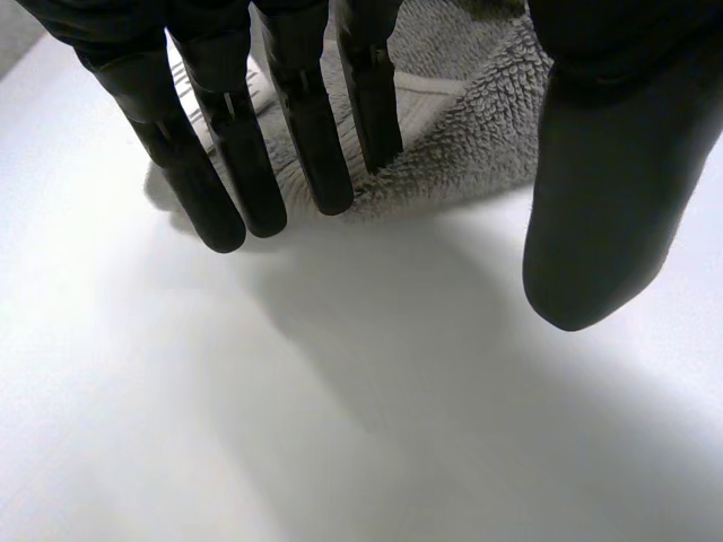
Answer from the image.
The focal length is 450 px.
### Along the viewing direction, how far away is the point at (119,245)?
34.5 cm

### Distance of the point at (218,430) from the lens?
27.5 cm

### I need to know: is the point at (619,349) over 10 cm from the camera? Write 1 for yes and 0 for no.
1

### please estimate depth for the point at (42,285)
34.7 cm

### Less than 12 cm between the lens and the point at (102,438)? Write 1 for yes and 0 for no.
0

